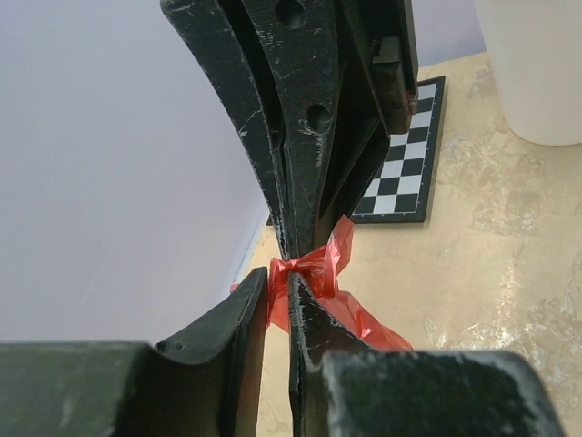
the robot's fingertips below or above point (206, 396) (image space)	above
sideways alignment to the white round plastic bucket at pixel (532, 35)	26.7 centimeters right
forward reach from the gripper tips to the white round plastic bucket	32.3 centimeters
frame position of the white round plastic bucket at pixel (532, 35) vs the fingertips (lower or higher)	higher
